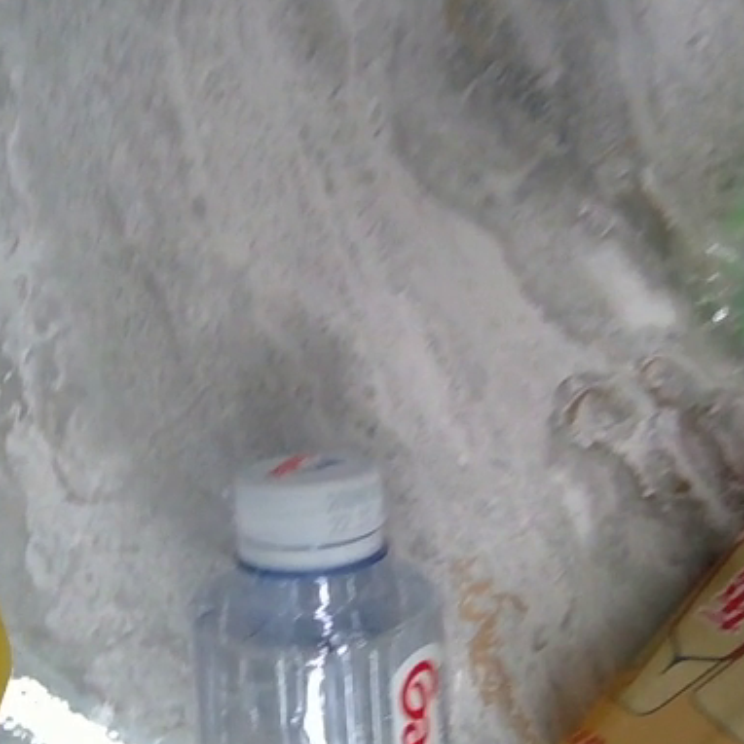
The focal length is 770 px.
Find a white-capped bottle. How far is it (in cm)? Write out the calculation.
Location: (310, 641)
Endpoints: (193, 641), (440, 633)
Apparent span = sqrt((440 - 193)^2 + (641 - 633)^2) = 247 px
Actual span: about 5.2 cm
Distance from the camera = focal length * actual span / apparent span = 770 * 5.2 / 247 = 16.2 cm
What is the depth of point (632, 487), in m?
0.224
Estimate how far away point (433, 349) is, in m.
0.202
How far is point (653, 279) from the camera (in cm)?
22.2
